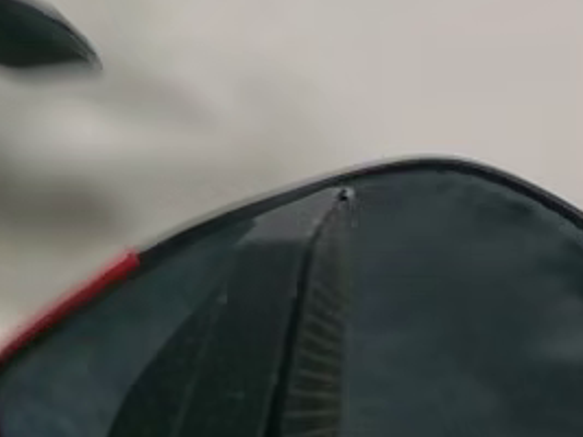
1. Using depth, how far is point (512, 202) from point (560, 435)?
7 centimetres
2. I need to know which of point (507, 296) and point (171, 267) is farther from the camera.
point (171, 267)
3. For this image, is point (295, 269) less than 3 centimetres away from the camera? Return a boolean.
false
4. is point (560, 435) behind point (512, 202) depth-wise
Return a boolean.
false
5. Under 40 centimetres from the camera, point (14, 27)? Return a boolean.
true
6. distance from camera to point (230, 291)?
8 centimetres
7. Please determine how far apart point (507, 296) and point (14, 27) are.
17 centimetres
